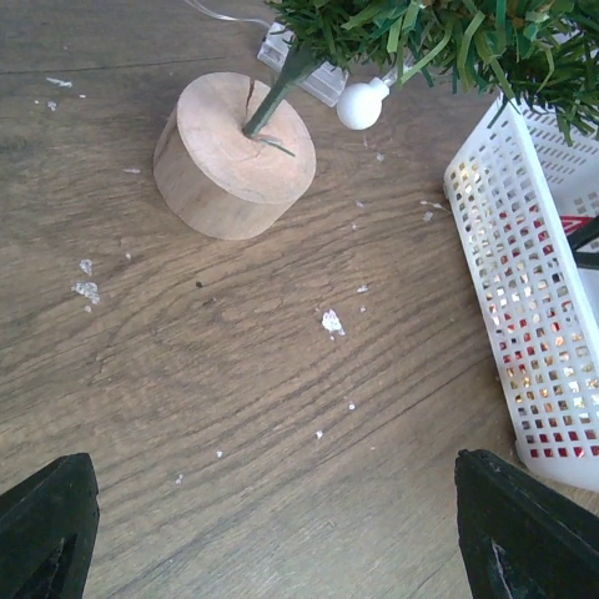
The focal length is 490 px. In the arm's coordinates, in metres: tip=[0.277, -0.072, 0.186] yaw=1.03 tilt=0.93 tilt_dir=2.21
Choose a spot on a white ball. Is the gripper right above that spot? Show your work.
White ball: pixel (360, 100)
Where the gripper would land: (112, 498)
Error right in the picture ≈ 0.038 m
Error up in the picture ≈ 0.124 m
Picture right, in the arm's axes = (cos(yaw), sin(yaw)) = (cos(1.03), sin(1.03)) = (0.515, 0.857)
Picture up, in the arm's axes = (-sin(yaw), cos(yaw)) = (-0.857, 0.515)
Move = error right * picture right + error up * picture up = 0.038 * (0.515, 0.857) + 0.124 * (-0.857, 0.515) = (-0.087, 0.096) m
Goal = tip + move = (0.277, -0.072) + (-0.087, 0.096) = (0.190, 0.024) m
Length of the move = sqrt((-0.087)^2 + 0.096^2) = 0.130 m
Lined up (within 0.02 m)? 0.130 >= 0.02, so no
